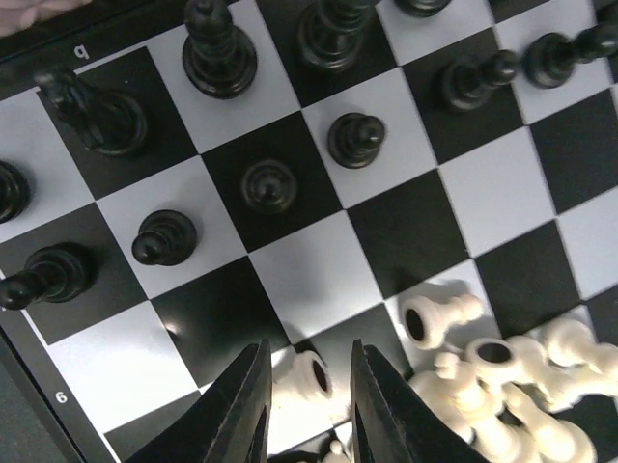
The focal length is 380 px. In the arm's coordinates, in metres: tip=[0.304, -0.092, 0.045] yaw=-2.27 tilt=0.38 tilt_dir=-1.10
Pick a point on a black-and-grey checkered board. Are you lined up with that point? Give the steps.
Black-and-grey checkered board: pixel (490, 202)
Where the gripper would land: (302, 335)
Error right in the image ≈ 0.059 m
Error up in the image ≈ 0.040 m
Image right, in the arm's axes = (cos(yaw), sin(yaw)) = (cos(-2.27), sin(-2.27)) = (-0.644, -0.765)
Image up, in the arm's axes = (-sin(yaw), cos(yaw)) = (0.765, -0.644)
Move = error right · image right + error up · image up = 0.059 · (-0.644, -0.765) + 0.040 · (0.765, -0.644) = (-0.007, -0.071) m
Target = tip + move = (0.304, -0.092) + (-0.007, -0.071) = (0.297, -0.163) m
Length of the move = √((-0.007)² + (-0.071)²) = 0.071 m
Lined up (within 0.02 m)? 0.071 ≥ 0.02, so no
